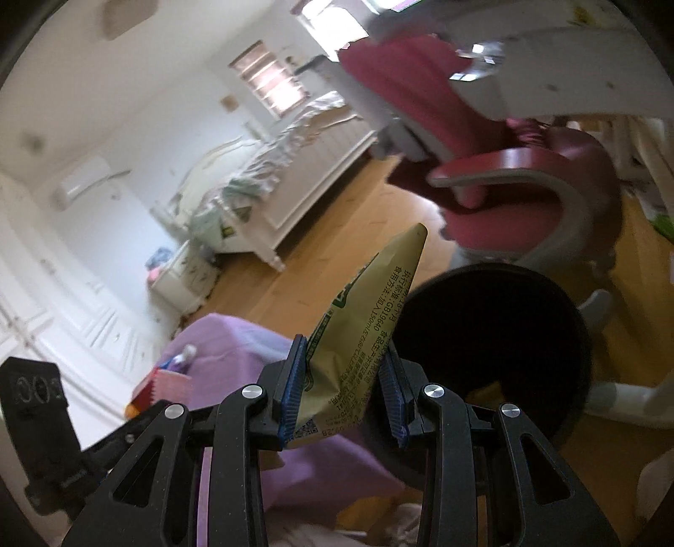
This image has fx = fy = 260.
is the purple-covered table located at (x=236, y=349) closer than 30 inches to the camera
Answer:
Yes.
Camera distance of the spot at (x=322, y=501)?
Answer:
Roughly 11.6 inches.
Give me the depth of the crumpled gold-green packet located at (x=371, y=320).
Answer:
Roughly 4.4 inches.
